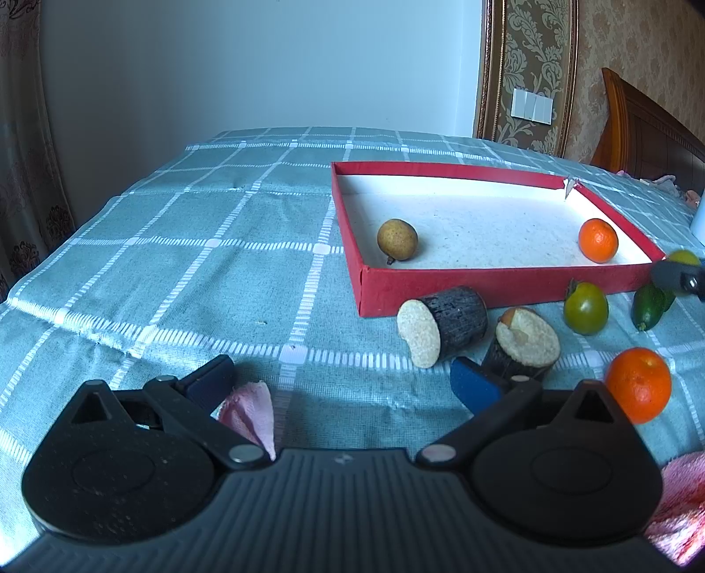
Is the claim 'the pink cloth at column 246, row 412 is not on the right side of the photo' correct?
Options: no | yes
yes
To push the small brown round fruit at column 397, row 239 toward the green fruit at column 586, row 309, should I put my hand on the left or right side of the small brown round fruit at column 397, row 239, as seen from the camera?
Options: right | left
left
